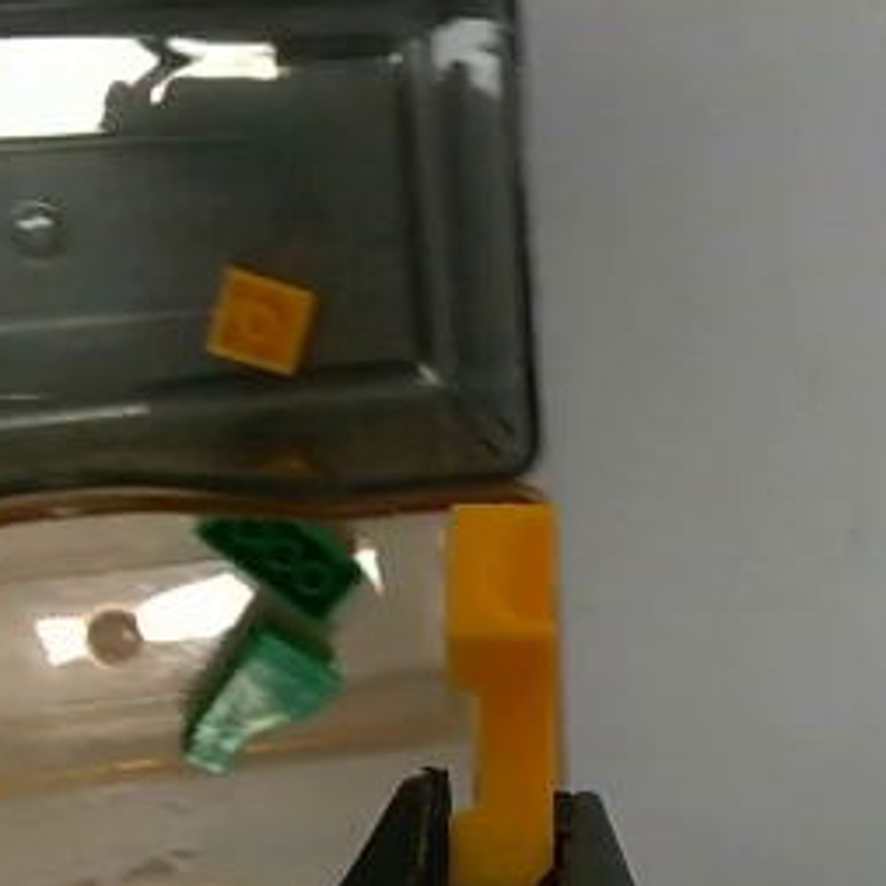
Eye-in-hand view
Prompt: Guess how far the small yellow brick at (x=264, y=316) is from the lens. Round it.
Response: 26 centimetres

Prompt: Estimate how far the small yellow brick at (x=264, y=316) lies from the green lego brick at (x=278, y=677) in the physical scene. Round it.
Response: 7 centimetres

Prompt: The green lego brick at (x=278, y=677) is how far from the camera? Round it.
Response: 28 centimetres

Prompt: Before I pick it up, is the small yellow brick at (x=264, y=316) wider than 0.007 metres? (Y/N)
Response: Y

